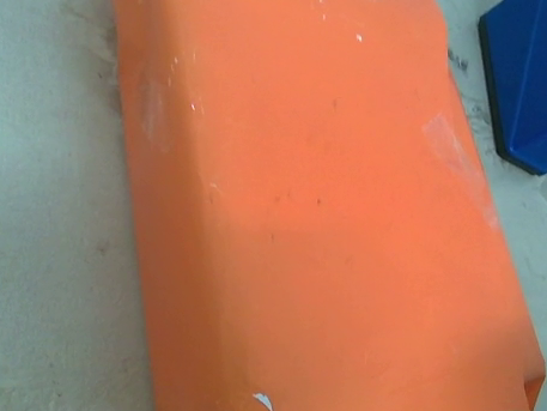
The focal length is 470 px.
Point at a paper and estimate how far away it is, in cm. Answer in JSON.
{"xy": [324, 260], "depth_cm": 15.3}
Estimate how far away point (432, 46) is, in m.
0.214
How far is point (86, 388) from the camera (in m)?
0.172
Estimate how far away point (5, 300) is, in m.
0.166
